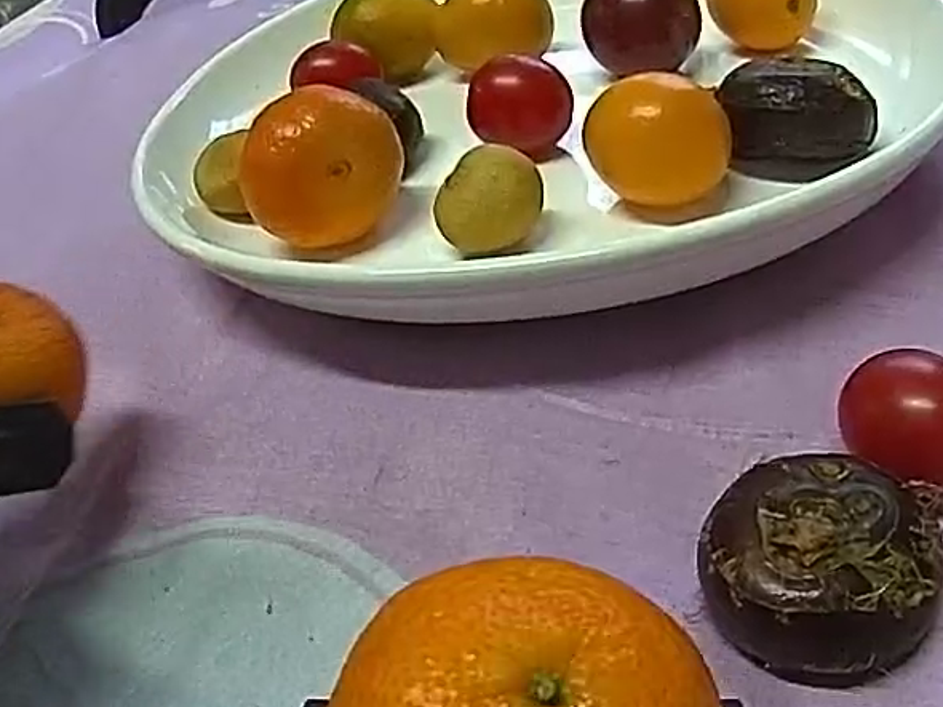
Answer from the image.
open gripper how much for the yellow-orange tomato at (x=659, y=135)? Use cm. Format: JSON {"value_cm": 3.6}
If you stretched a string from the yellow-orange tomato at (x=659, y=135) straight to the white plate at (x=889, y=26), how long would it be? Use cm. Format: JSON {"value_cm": 11.8}
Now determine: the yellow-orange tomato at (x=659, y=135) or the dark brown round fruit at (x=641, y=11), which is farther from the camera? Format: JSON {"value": "dark brown round fruit"}
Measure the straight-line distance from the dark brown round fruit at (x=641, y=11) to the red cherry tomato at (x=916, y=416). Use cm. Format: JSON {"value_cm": 17.9}
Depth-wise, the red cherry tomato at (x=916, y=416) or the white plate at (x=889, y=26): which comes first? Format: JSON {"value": "red cherry tomato"}
